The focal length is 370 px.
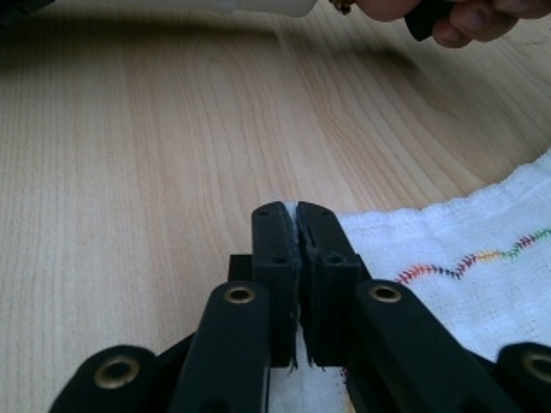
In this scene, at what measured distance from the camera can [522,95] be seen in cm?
24.0

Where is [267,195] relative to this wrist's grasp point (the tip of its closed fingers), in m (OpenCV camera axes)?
(-0.007, -0.013, 0.050)

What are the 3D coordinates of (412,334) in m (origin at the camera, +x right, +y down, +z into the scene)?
(0.022, 0.021, 0.061)

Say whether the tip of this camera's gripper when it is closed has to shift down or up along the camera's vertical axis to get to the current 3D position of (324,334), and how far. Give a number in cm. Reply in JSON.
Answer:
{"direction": "down", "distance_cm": 1.9}

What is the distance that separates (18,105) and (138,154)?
0.197ft

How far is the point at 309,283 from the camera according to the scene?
8.3 cm

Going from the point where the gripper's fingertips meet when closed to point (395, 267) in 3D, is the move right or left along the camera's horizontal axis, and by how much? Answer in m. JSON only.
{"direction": "right", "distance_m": 0.042}

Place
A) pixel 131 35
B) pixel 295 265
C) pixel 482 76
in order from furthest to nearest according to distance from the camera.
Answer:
pixel 482 76, pixel 131 35, pixel 295 265

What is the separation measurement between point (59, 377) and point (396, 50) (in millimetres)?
245

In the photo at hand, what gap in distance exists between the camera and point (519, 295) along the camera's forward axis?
5.77 inches

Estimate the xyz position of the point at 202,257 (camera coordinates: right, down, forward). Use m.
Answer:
(-0.028, 0.019, 0.141)

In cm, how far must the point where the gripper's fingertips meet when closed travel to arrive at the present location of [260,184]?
5.6

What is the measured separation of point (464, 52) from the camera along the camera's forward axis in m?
0.254

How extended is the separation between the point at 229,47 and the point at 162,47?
1.46 inches

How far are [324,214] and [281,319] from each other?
0.033 meters

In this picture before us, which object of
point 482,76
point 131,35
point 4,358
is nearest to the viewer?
point 4,358

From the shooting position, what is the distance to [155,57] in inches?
7.65

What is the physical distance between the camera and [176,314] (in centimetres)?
12.8

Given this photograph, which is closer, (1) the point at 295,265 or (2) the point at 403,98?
(1) the point at 295,265

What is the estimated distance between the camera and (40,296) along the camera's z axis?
4.81 inches

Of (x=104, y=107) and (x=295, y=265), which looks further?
(x=104, y=107)

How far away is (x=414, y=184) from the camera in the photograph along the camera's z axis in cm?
18.2

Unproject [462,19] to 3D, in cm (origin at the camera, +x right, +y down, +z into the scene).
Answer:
(9.1, -9.2, 18.7)

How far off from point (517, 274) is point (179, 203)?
0.456 ft

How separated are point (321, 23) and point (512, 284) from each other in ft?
0.608

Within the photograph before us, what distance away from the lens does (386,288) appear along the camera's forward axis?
0.074 metres
